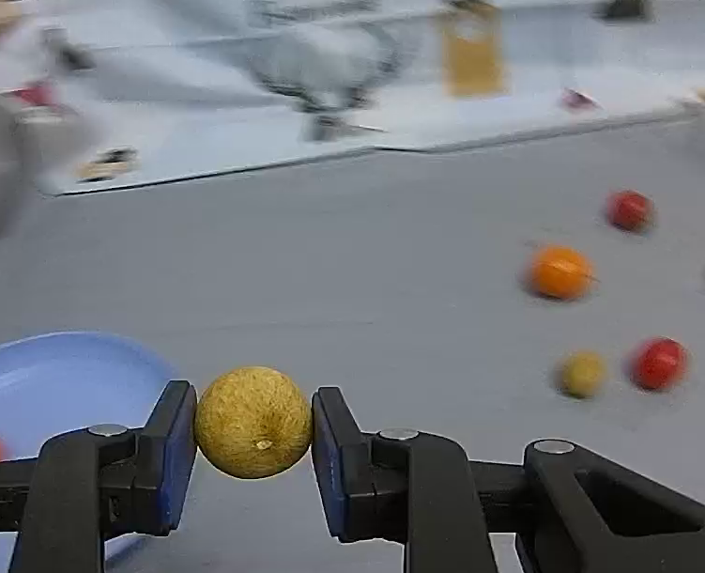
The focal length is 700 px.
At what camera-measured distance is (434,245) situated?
537 mm

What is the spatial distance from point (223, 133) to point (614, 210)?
1.322 ft

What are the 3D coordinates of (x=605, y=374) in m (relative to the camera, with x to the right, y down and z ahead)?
(0.159, 0.056, 0.418)

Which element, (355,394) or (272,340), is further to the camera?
(272,340)

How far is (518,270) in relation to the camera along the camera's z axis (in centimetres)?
50.4

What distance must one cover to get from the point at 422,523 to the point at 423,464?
17mm

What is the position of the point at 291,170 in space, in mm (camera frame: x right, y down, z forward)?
(-56, -107, 644)

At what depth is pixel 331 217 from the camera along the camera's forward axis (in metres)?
0.578

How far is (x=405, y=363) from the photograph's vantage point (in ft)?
1.459

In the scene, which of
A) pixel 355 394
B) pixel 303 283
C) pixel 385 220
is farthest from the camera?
pixel 385 220

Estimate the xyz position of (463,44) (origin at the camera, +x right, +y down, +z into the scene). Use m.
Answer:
(0.119, -0.245, 0.688)

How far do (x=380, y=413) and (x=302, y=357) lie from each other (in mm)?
72

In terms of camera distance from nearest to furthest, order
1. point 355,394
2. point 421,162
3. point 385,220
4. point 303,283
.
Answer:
point 355,394, point 303,283, point 385,220, point 421,162

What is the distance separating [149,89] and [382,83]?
9.88 inches

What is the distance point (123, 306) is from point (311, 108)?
12.70 inches

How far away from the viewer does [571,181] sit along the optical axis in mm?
575

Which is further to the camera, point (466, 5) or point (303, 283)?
point (466, 5)

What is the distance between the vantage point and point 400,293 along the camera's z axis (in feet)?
1.631

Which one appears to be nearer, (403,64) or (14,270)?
(14,270)

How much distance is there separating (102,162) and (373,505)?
2.228 feet

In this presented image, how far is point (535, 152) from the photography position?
0.612 m

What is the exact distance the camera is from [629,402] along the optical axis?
1.307ft

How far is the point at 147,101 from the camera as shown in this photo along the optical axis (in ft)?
2.372
